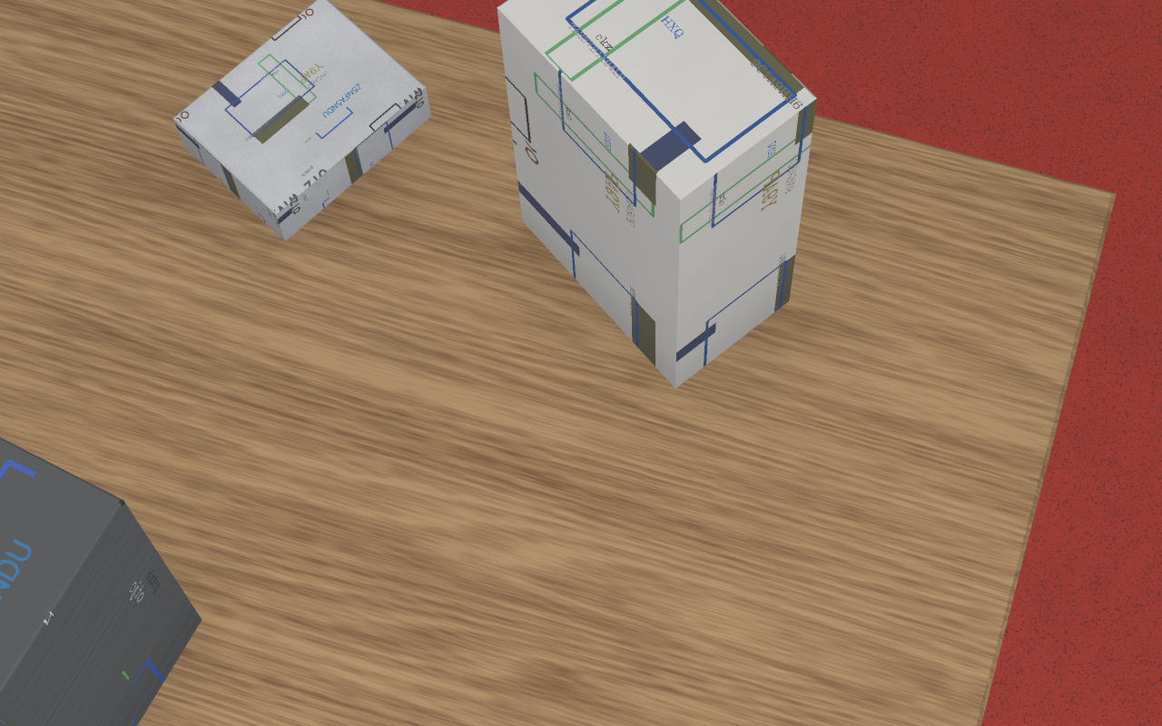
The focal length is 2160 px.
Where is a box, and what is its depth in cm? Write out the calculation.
Position in the image: (303, 117)
Opposite edges: (224, 183), (381, 48)
Apparent span = sqrt((381 - 224)^2 + (183 - 48)^2) = 207 px
Physical span: about 8.8 cm
Distance from the camera = focal length * physical span / apparent span = 2160 * 8.8 / 207 = 91.8 cm
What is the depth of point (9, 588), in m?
0.71
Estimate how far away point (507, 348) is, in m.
0.90
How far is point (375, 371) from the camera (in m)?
0.89
